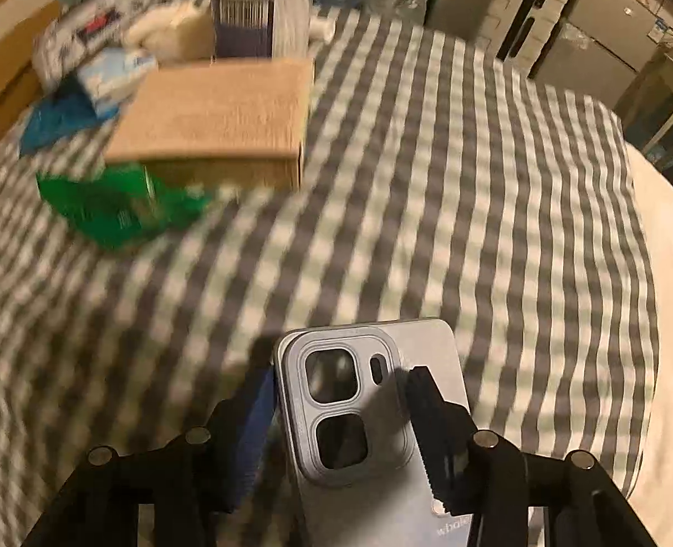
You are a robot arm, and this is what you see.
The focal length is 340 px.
Prompt: What's the depth to point (365, 223), in centimeters? Answer in JSON.
Response: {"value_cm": 16.0}

Prompt: Work out how far point (376, 464) is from the camera's viewpoint. (in centimeters) Answer in JSON.
Response: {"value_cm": 9.8}

Prompt: If I'm looking through this camera, how far away is point (102, 402), in centimeters? Answer in JSON.
Response: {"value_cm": 11.2}

Prompt: From the camera, how far is point (498, 465), in centimeters? Answer in JSON.
Response: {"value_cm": 6.1}

Prompt: Estimate the distance from the camera to point (485, 291). (in centimeters) Answer in JSON.
Response: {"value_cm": 15.5}

